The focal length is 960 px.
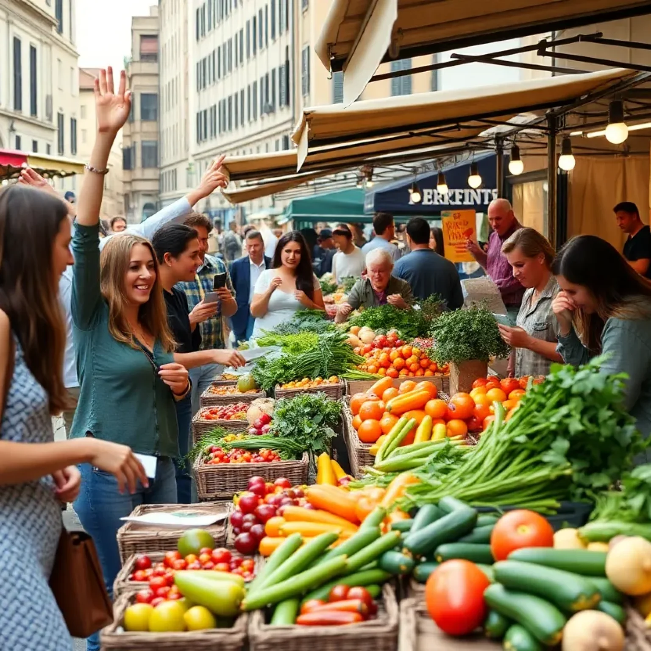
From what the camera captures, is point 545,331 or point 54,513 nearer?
point 54,513

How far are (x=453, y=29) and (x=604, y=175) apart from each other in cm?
834

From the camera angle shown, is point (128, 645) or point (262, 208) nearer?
point (128, 645)

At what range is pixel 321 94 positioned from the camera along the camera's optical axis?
37719mm

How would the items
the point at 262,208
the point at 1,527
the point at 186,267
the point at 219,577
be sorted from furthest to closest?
1. the point at 262,208
2. the point at 186,267
3. the point at 219,577
4. the point at 1,527

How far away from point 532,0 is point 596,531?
10.9 ft

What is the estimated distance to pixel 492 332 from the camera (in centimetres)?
606

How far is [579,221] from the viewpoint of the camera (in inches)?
508

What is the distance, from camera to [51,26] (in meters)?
46.6

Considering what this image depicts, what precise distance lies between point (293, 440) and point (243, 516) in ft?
5.56

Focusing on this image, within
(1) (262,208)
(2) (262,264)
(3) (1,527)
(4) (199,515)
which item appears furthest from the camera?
(1) (262,208)

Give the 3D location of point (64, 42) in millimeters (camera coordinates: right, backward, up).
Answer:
(-13670, -49969, 14823)

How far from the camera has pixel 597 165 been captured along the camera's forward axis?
42.0 feet

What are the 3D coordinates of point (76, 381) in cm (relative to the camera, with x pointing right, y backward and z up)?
(-149, -573, -33)

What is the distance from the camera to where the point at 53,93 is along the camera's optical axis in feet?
156

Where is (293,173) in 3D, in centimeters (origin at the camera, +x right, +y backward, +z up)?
(-39, -1184, 188)

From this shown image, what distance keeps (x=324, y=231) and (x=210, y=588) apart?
1864 centimetres

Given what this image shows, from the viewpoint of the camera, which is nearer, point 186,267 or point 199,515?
point 199,515

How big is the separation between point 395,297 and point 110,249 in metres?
4.65

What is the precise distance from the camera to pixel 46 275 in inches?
103

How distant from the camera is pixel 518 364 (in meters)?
6.20

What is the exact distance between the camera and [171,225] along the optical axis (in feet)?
19.3

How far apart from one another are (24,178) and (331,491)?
2385 mm
